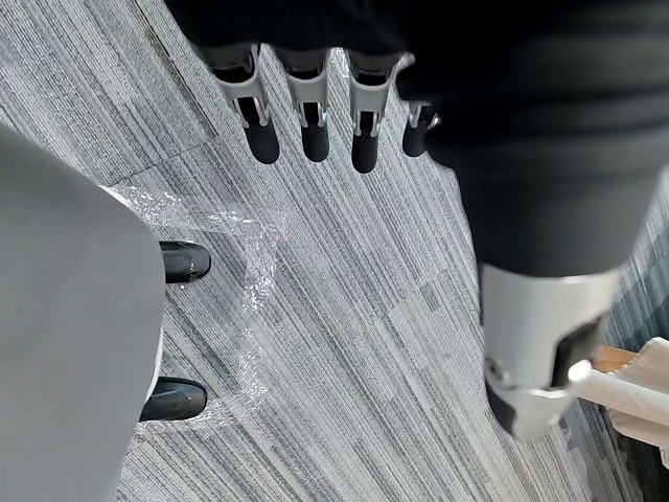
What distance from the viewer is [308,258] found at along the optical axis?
28.33 inches

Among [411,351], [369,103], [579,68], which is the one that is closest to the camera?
[579,68]

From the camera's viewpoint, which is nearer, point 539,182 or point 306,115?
point 539,182

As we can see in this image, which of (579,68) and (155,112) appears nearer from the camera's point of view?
(579,68)

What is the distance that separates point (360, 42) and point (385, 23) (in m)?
0.014

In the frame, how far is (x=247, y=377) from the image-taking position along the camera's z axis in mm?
695

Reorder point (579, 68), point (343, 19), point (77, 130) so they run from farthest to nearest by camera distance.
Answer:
point (77, 130) → point (343, 19) → point (579, 68)

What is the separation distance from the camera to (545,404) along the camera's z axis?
88 millimetres

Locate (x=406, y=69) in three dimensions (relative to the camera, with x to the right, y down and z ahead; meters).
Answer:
(0.015, -0.045, 0.075)

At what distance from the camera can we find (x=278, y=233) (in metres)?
0.677

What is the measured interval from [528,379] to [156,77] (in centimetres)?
70.7

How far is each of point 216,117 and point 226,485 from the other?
776 mm

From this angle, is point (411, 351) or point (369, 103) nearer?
point (369, 103)

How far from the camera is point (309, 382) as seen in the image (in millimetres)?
772

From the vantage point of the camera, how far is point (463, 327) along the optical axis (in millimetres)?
996

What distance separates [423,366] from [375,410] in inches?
7.53

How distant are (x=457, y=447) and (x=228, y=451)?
2.482 feet

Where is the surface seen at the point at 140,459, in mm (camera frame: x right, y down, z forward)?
(-396, 388, 618)

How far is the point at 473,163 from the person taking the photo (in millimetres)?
63

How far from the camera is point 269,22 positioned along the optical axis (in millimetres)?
82

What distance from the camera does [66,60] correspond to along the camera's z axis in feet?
1.701

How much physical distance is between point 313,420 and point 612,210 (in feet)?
2.772

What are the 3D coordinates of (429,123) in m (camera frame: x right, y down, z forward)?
(0.040, -0.064, 0.148)
